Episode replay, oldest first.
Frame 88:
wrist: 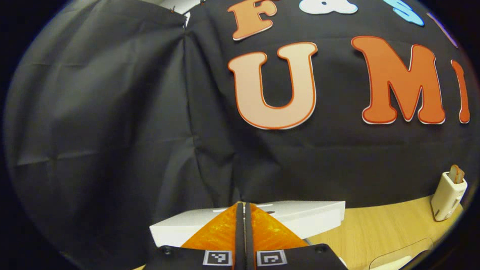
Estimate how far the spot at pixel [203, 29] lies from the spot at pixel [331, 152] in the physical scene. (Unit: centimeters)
91.6 centimeters
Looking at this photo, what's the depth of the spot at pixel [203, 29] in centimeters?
70.3 centimeters
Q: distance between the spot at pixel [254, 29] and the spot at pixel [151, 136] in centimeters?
64.2 centimeters
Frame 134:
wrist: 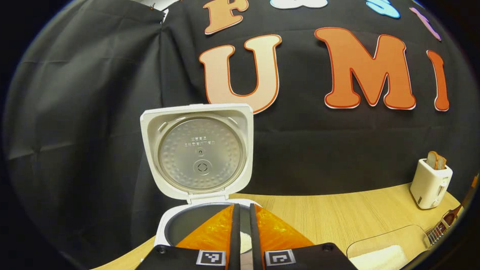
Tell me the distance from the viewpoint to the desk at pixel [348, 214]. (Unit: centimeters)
38.5 centimeters
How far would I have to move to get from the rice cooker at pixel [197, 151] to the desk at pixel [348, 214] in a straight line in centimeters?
52.4 centimeters
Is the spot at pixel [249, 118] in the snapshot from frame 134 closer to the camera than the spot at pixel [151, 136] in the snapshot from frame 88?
Yes
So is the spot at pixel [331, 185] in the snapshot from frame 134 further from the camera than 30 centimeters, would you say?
Yes
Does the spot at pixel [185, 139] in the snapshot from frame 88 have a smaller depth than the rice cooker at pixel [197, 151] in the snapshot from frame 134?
No
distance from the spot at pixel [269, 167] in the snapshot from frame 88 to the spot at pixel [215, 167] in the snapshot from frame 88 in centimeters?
26.0 centimeters
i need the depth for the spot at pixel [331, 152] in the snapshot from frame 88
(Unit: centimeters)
43.1 centimeters
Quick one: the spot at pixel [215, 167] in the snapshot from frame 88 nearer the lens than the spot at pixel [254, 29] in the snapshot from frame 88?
No
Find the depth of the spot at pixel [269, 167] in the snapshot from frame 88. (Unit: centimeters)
56.7 centimeters
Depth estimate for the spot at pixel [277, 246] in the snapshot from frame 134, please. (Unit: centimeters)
7.5 centimeters
